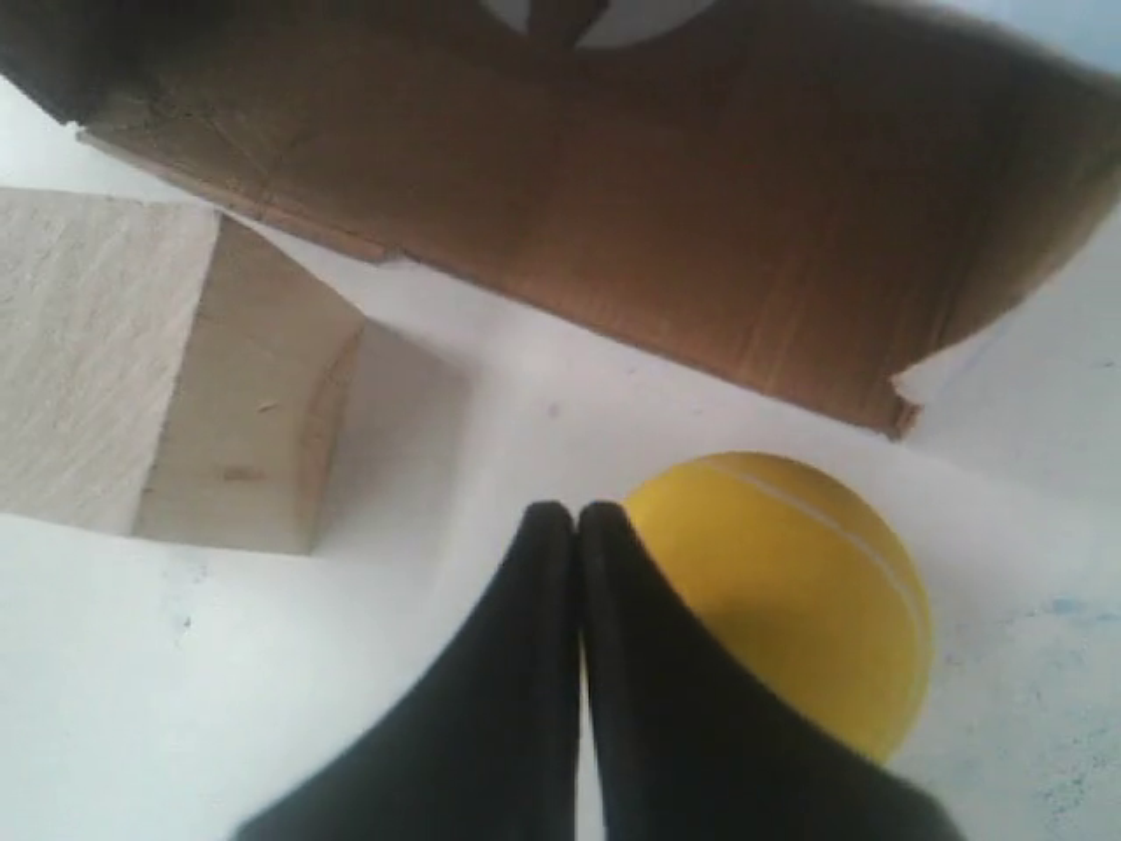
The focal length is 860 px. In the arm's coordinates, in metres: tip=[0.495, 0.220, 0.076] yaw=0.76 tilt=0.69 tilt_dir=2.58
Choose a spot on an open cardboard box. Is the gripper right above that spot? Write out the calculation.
Open cardboard box: at (612, 191)
Spot straight below the gripper: (625, 642)
Gap right in the picture ≈ -0.001 m
Gap up in the picture ≈ 0.105 m
Picture right, in the arm's axes = (cos(yaw), sin(yaw)) = (cos(0.76), sin(0.76)) = (0.725, 0.689)
Picture up, in the arm's axes = (-sin(yaw), cos(yaw)) = (-0.689, 0.725)
Move = gap right × picture right + gap up × picture up = -0.001 × (0.725, 0.689) + 0.105 × (-0.689, 0.725) = (-0.073, 0.075) m
New position = tip + move = (0.495, 0.220) + (-0.073, 0.075) = (0.422, 0.295) m
Length of the move = √((-0.073)² + 0.075²) = 0.105 m
Lined up (within 0.02 m)? 0.105 ≥ 0.02, so no
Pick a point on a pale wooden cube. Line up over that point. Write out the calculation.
Pale wooden cube: at (167, 379)
Spot straight below the gripper: (625, 642)
Gap right in the picture ≈ -0.077 m
Gap up in the picture ≈ 0.044 m
Picture right, in the arm's axes = (cos(yaw), sin(yaw)) = (cos(0.76), sin(0.76)) = (0.725, 0.689)
Picture up, in the arm's axes = (-sin(yaw), cos(yaw)) = (-0.689, 0.725)
Move = gap right × picture right + gap up × picture up = -0.077 × (0.725, 0.689) + 0.044 × (-0.689, 0.725) = (-0.086, -0.021) m
New position = tip + move = (0.495, 0.220) + (-0.086, -0.021) = (0.409, 0.199) m
Length of the move = √((-0.086)² + (-0.021)²) = 0.089 m
Lined up before the move (within 0.02 m)? 0.089 ≥ 0.02, so no
